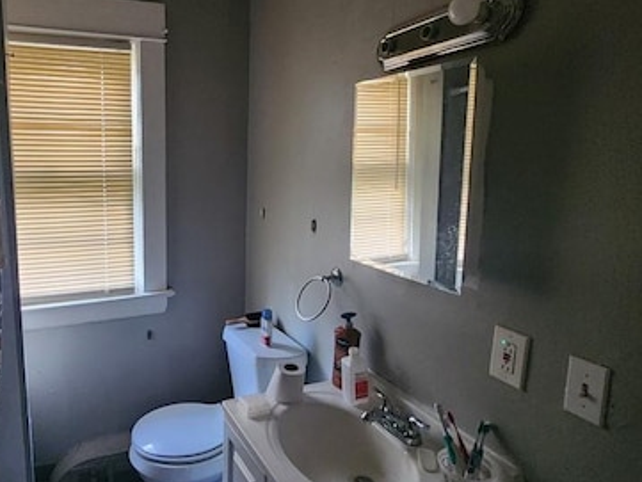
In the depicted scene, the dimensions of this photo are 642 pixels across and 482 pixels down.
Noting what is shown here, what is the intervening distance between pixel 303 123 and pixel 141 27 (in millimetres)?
800

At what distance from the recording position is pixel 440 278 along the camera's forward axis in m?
1.20

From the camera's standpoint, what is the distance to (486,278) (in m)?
1.13

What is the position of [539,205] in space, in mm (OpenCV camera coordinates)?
(429, -75, 1019)

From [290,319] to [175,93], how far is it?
109cm

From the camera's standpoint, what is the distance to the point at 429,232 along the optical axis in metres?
1.23

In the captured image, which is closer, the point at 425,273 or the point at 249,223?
the point at 425,273

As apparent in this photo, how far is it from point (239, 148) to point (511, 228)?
4.44ft

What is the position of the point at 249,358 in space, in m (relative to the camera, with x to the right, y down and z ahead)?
(-0.29, 0.45, 1.75)

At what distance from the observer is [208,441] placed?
165 cm

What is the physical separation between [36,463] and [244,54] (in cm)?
205

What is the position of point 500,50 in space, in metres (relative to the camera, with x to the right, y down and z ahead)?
(0.38, -0.42, 1.06)

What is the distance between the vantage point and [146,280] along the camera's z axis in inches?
76.9

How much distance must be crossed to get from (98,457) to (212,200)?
126 cm

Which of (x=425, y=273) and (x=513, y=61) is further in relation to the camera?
(x=425, y=273)

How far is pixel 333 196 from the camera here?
1.60 m

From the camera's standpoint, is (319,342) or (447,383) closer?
(447,383)

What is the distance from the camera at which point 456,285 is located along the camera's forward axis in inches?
45.5

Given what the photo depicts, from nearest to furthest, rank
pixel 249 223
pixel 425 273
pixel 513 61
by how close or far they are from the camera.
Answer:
pixel 513 61, pixel 425 273, pixel 249 223

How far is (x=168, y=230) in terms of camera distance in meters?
1.98

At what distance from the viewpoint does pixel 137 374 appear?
202cm

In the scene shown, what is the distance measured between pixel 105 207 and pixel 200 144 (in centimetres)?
50

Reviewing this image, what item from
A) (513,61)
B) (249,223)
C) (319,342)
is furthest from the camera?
(249,223)
